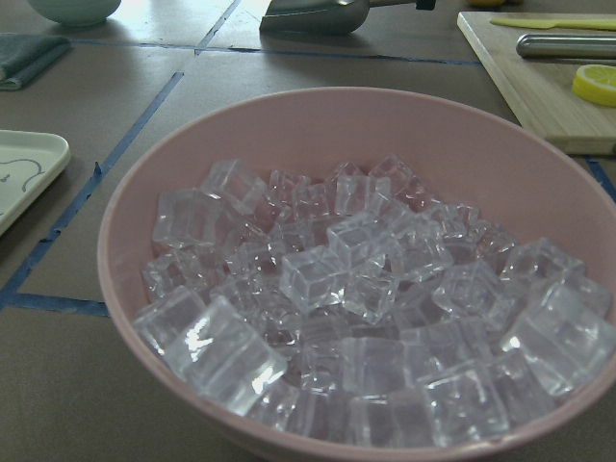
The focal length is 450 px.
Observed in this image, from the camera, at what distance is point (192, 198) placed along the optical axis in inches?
8.30

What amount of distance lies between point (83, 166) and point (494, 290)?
323mm

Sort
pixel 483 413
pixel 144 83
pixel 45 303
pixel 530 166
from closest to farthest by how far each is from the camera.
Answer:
pixel 483 413
pixel 530 166
pixel 45 303
pixel 144 83

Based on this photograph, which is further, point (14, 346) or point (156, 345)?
point (14, 346)

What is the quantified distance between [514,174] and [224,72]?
1.210 feet

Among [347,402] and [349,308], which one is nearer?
[347,402]

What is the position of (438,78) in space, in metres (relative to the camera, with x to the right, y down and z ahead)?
(0.142, -0.170, 0.491)

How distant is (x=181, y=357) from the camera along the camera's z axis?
0.125m

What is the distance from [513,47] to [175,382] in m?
0.541

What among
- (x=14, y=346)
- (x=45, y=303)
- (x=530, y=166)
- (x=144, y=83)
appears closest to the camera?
(x=530, y=166)

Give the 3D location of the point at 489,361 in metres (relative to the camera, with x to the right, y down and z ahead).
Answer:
(0.057, 0.040, 0.141)

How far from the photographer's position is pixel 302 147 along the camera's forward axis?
0.855 ft

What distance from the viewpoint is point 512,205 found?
227mm

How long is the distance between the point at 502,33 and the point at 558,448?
0.507m

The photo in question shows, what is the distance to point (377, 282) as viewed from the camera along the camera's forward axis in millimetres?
202

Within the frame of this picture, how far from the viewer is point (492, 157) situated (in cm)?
23.2

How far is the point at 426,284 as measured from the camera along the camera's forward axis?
20.0 centimetres

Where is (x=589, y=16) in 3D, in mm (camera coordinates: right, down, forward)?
(374, -289, 591)

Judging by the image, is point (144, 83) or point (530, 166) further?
point (144, 83)

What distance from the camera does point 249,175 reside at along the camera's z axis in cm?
23.5

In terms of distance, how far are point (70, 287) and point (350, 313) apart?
177mm

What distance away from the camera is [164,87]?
0.470 metres

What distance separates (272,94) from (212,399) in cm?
17.5
